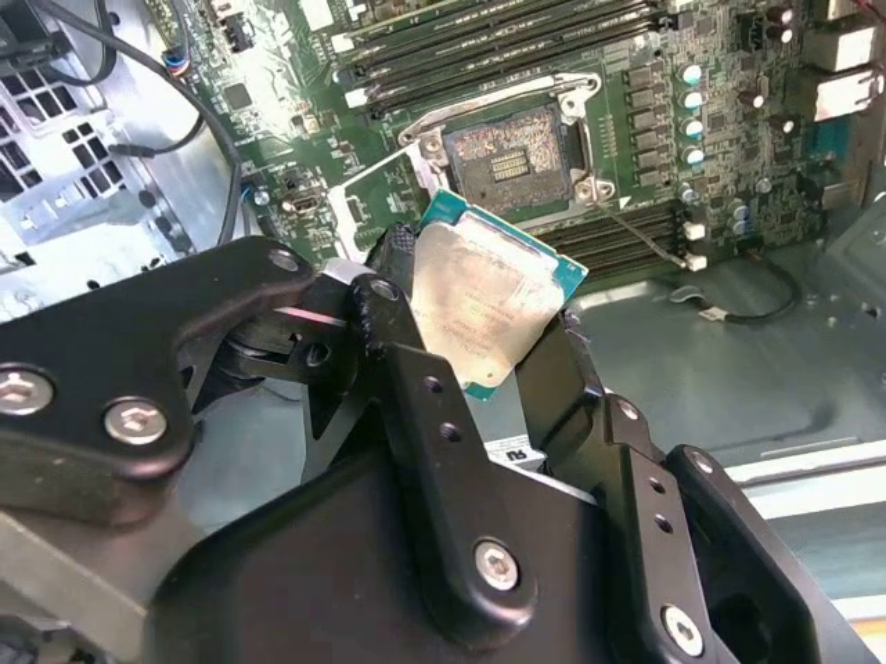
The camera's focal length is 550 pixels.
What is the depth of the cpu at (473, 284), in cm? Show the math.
True size ≈ 4.4 cm
Edge pixels: (415, 233), (536, 339)
Size in pixels = sqrt((536 - 415)^2 + (339 - 233)^2) = 161 px
Distance from the camera = focal length * true size / size in pixels = 550 * 4.4 / 161 = 15.0 cm
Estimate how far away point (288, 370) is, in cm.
10.4
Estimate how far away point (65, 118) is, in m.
0.271
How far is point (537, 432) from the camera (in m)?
0.134
